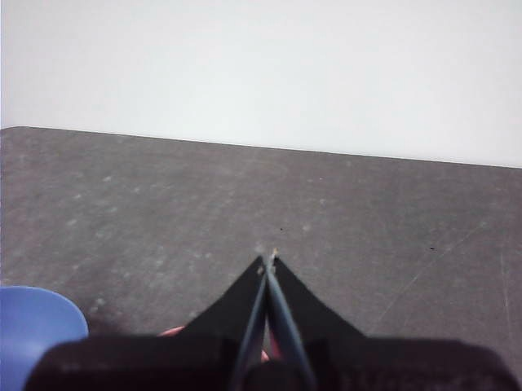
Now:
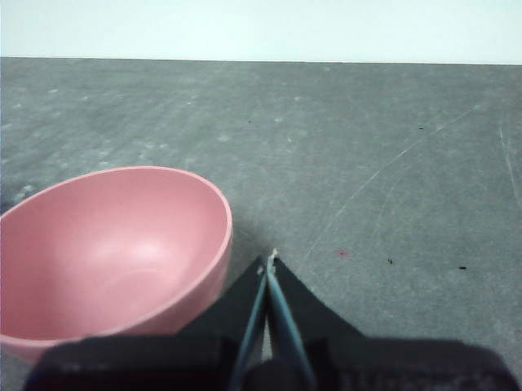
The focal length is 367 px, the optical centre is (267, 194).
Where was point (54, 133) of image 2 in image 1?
[114, 233]
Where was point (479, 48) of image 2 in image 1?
[489, 151]
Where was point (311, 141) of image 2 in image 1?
[336, 258]
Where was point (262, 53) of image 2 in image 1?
[289, 142]
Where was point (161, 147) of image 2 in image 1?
[206, 257]
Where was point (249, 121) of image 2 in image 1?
[280, 229]
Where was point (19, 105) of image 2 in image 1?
[80, 196]
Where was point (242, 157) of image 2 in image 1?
hidden
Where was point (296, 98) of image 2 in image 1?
[321, 200]
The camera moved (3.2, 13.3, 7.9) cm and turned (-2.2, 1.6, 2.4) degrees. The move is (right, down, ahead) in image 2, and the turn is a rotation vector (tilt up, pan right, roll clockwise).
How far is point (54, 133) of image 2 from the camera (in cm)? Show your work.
In image 1: (114, 233)
Lens distortion: small
Corrected for the turn = (114, 233) rotated by (2.2, -1.6, -2.4) degrees = (104, 226)
Shift in y = 226 - 133 = 93 px
Pixels from centre = 226 - 194 = 32 px
Depth = (focal length * move down - pixels from centre * move ahead) / shift = (367 * 13.3 - 32 * 7.9) / 93 = (4881.1 - 252.8) / 93 = 4628.3 / 93 = 49.8 cm
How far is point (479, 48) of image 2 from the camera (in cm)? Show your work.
In image 1: (489, 151)
Lens distortion: small
Corrected for the turn = (489, 151) rotated by (2.2, -1.6, -2.4) degrees = (474, 128)
Shift in y = 128 - 48 = 80 px
Pixels from centre = 128 - 194 = -66 px
Depth = (focal length * move down - pixels from centre * move ahead) / shift = (367 * 13.3 - (-66) * 7.9) / 80 = (4881.1 - (-521.4)) / 80 = 5402.5 / 80 = 67.5 cm
